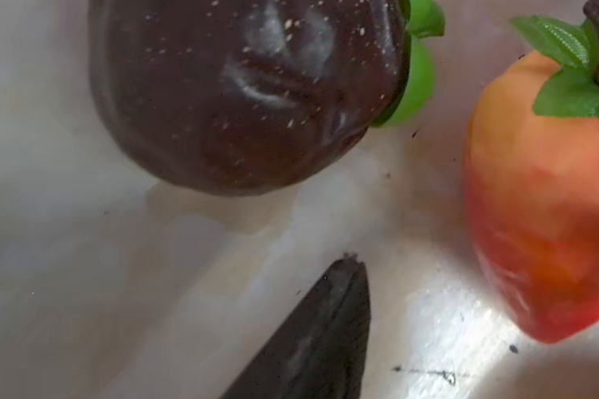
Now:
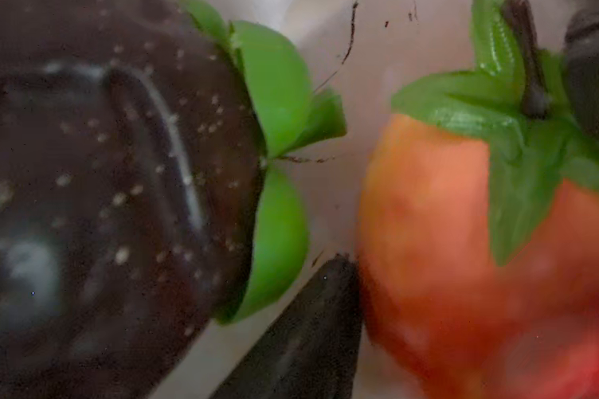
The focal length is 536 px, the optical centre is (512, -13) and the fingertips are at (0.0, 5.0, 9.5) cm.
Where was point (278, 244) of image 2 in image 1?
[418, 74]
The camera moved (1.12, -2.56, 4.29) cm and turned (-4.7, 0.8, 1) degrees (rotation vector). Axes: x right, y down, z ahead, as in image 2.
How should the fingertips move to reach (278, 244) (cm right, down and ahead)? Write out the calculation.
Match in image 1: (418, 74)
Lens distortion: small
Without the rotation = (418, 74) rotated by (4.7, -0.8, -1) degrees = (412, 31)
Disparity in y = 31 - 244 = -213 px
Pixels from centre = 31 - (-13) = 44 px
Depth = (focal length × move down - pixels from centre × move ahead) / disparity = (536 × (-2.56) - 44 × 4.29) / (-213) = (-1372.16 - 188.76) / (-213) = -1560.92 / (-213) = 7.3 cm
Right of the camera ≈ -3.2 cm
Down from the camera ≈ 3.3 cm
From the fingertips = (right, down, depth) - fingertips = (-3.2, 3.3, 7.3) - (0.0, 5.0, 9.5) = (-3.2, -1.7, -2.2) cm
Between the fingers? no
